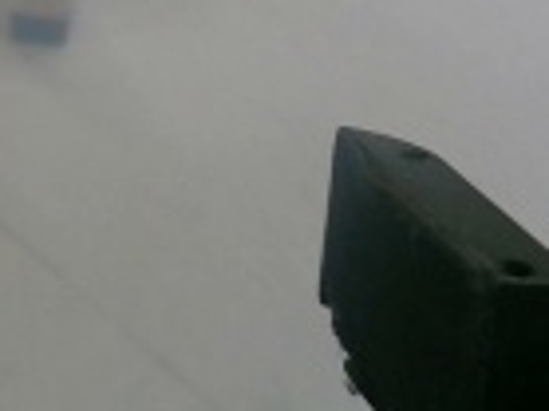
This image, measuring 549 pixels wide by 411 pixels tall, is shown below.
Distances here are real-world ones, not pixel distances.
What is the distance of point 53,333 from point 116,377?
1.6cm

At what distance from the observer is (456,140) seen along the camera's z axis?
0.241 metres

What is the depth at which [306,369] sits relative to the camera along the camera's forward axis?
18.5 centimetres

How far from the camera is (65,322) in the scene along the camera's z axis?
17.6cm

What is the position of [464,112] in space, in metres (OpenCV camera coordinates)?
(0.049, -0.026, 0.250)

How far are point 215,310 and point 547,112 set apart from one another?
121 millimetres

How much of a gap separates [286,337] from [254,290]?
0.013m

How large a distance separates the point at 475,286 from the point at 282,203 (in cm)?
13.5

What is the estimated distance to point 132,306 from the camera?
183 millimetres

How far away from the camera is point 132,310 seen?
7.18 inches

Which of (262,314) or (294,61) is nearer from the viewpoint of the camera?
(262,314)

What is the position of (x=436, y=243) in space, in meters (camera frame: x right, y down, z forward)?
(0.014, 0.003, 0.083)

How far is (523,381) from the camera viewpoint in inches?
3.12

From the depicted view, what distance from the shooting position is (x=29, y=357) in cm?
16.9

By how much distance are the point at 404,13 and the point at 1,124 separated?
13.0cm

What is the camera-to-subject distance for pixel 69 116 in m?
0.212

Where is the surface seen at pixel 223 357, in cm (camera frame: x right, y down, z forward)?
(-1.1, 3.1, 18.2)

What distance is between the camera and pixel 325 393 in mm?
183
